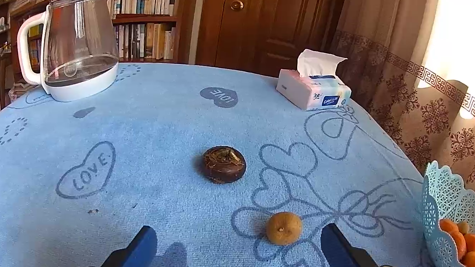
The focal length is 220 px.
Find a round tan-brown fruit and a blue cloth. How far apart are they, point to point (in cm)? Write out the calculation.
Round tan-brown fruit: at (283, 228), depth ≈ 15.4 cm
Blue cloth: at (60, 183), depth ≈ 16.0 cm
Gap across the image ≈ 20.9 cm
Depth gap = 16.0 − 15.4 = 0.6 cm
Distance = √(gap across the image² + depth gap²) = √(20.9² + 0.6²) = 20.9 cm
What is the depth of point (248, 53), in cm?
121.7
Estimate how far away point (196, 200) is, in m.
0.18
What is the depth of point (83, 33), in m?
0.24
